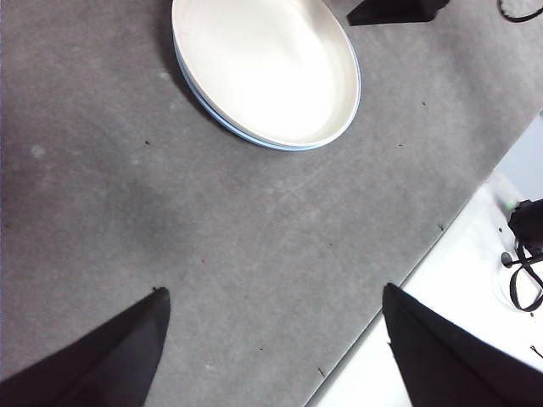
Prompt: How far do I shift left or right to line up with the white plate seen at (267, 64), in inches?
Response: Left: 0.5 in

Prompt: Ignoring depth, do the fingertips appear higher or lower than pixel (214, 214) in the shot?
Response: Lower

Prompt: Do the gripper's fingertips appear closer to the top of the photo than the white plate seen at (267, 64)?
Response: No

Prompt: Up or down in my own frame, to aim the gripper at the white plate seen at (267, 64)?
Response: Up

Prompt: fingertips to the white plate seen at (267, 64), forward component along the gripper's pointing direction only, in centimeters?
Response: Roughly 32.0 cm

